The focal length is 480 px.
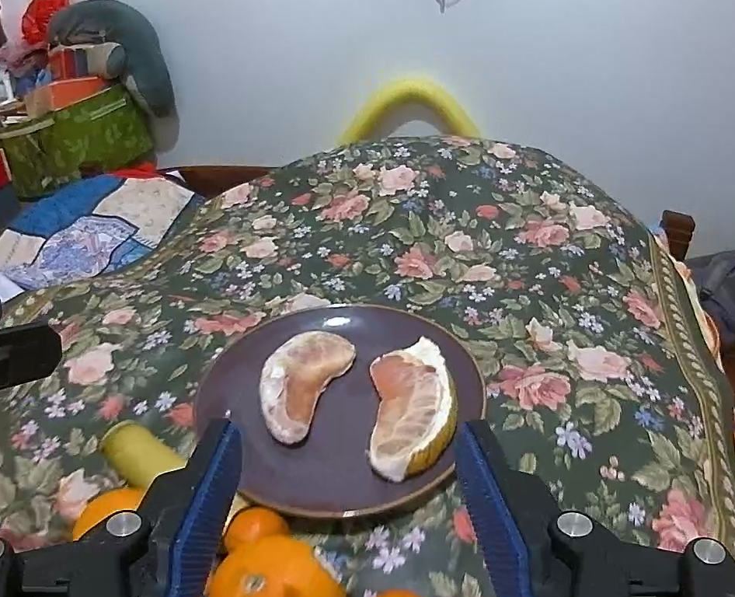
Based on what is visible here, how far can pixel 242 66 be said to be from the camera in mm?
1462

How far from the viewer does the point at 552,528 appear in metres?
0.07

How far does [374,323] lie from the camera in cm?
38.4

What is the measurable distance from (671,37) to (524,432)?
139.1cm

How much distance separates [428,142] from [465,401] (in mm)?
479

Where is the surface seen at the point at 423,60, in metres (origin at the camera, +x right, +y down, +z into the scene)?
(0.176, -0.720, 1.327)

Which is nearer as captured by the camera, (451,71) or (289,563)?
(289,563)

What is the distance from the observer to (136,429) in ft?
0.90

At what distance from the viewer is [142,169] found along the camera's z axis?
3.470 feet

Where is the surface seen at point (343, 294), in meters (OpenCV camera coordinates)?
(-0.023, -0.004, 0.476)

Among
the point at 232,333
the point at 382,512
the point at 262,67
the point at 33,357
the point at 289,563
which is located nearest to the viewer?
the point at 33,357

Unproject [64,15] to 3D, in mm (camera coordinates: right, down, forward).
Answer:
(-1093, -1059, 1280)

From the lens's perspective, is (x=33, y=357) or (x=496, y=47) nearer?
(x=33, y=357)

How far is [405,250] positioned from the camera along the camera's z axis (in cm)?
54.0

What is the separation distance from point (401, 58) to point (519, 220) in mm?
995

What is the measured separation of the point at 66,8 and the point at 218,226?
147.3cm

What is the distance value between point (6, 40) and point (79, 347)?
200.3 centimetres

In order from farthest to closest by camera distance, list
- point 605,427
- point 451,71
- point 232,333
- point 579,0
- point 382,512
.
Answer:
point 451,71
point 579,0
point 232,333
point 605,427
point 382,512

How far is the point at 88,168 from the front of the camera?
3.638 ft

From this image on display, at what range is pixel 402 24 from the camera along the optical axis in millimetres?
1275

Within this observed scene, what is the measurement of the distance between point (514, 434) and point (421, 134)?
130.8 centimetres

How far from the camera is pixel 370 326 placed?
0.38 meters

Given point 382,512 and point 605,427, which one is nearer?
point 382,512
